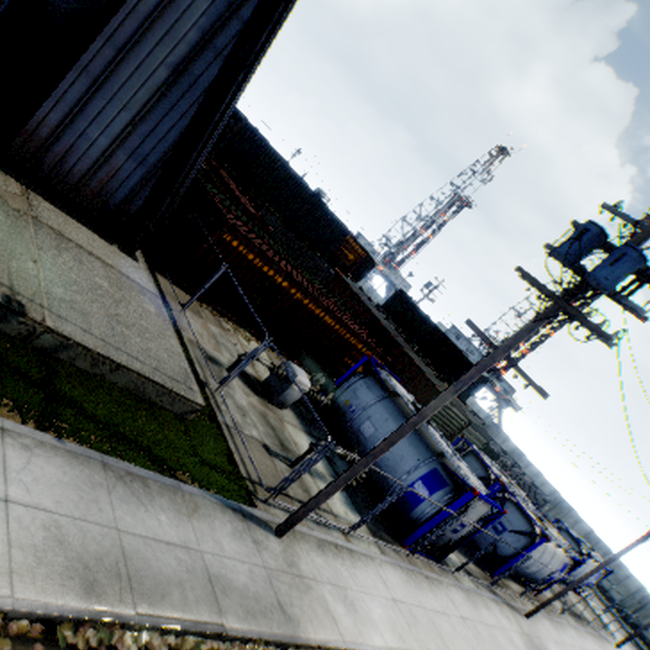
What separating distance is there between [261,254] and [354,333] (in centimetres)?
675

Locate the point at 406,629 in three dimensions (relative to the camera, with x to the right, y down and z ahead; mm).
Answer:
(1911, 7560, 14287)

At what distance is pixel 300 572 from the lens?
1198 cm

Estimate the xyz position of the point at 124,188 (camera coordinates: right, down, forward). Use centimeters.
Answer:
(-566, -378, 1541)

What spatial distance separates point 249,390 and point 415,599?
7.68m

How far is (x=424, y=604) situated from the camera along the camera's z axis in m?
16.6

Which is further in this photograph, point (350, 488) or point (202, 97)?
point (350, 488)

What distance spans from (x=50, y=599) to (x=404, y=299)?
5137cm

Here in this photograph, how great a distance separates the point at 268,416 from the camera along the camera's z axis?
17.6 metres

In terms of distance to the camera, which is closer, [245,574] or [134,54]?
[245,574]

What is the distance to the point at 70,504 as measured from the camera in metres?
7.77

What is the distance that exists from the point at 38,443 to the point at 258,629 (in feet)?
15.6

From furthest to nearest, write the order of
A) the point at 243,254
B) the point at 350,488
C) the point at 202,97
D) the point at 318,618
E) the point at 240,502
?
the point at 243,254, the point at 350,488, the point at 202,97, the point at 240,502, the point at 318,618

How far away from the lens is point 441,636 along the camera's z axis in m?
15.9

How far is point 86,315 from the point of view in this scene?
11371 mm

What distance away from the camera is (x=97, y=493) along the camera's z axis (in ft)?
27.6

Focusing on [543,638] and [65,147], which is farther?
[543,638]

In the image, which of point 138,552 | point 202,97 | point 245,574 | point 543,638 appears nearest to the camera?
point 138,552

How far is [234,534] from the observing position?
10889 millimetres

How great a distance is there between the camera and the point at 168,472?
1086cm

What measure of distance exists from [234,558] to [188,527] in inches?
45.7

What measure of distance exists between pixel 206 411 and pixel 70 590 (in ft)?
24.6

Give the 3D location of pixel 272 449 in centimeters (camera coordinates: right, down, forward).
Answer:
(-157, 351, 1586)
